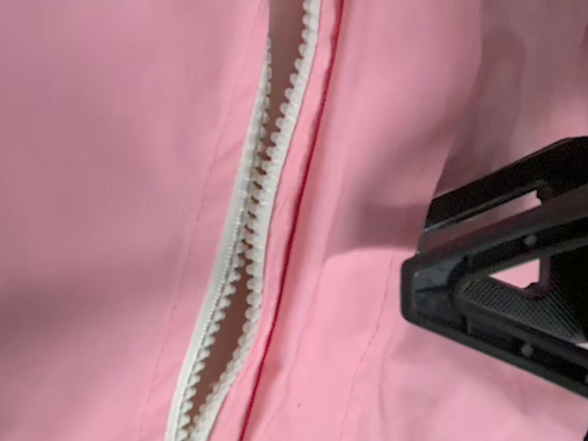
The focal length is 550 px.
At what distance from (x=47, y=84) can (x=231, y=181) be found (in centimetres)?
4.3

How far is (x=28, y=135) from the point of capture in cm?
9.8

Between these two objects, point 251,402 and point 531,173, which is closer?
point 251,402

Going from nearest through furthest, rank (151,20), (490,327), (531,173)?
(151,20)
(490,327)
(531,173)

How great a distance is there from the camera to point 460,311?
139mm

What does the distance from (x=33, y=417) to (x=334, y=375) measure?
0.09m

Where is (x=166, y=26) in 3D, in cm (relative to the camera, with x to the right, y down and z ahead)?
(-2.6, -3.6, 10.9)

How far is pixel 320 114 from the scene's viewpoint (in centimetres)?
14.0

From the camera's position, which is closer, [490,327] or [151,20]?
[151,20]

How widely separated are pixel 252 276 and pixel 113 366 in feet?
0.12

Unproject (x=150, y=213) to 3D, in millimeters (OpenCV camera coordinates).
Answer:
(-31, -1, 116)

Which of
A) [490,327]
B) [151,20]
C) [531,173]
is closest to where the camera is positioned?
[151,20]

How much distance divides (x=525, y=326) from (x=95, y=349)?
0.10 metres

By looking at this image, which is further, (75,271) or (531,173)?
(531,173)

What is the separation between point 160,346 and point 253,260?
2.9cm

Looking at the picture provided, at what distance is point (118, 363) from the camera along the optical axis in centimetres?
11.9

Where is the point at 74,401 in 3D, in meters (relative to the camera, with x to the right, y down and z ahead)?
(-0.046, 0.036, 0.114)

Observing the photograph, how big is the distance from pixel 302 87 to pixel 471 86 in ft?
0.23

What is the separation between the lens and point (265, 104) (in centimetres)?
12.7

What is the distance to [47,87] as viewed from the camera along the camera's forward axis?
9.8 centimetres

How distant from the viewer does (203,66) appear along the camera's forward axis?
0.12 metres

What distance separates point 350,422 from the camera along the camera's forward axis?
173 millimetres

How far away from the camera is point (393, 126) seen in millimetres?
154
